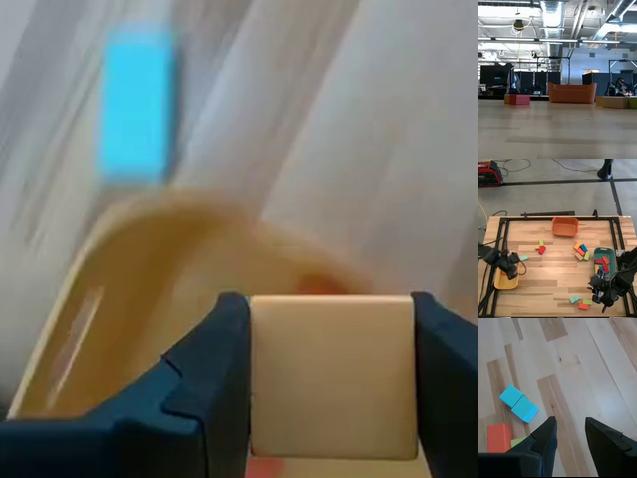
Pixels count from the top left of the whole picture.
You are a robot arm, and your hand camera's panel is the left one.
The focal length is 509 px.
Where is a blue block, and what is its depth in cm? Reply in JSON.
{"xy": [137, 104], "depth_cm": 21.9}
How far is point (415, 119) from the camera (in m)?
0.229
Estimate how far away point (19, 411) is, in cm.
23.8
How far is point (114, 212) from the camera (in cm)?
23.6
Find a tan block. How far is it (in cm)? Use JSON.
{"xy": [334, 397], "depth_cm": 8.9}
